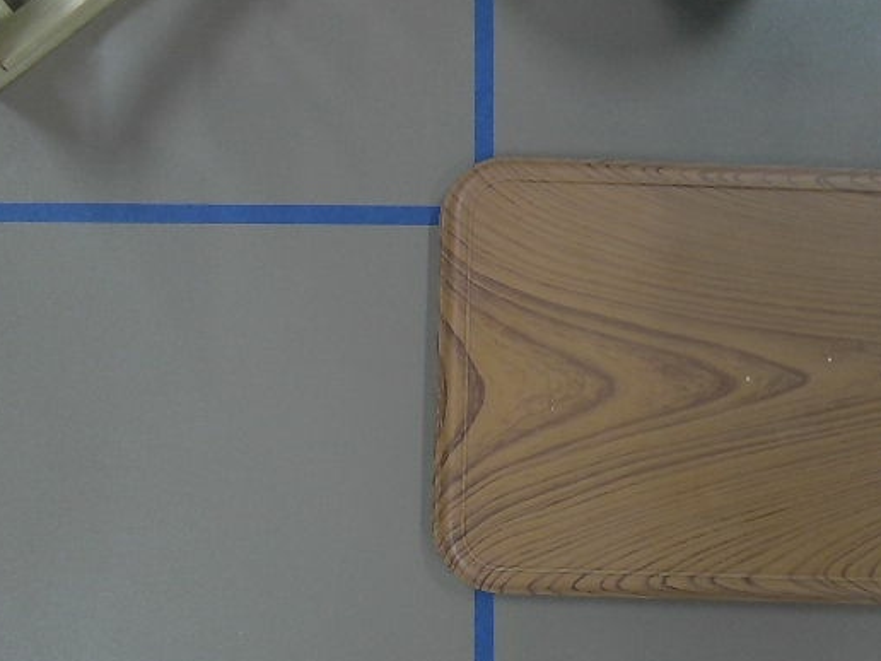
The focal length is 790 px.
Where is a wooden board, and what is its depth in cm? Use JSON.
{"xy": [687, 350], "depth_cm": 39.5}
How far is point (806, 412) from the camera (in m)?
0.393
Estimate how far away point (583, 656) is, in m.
0.395
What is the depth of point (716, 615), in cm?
39.6
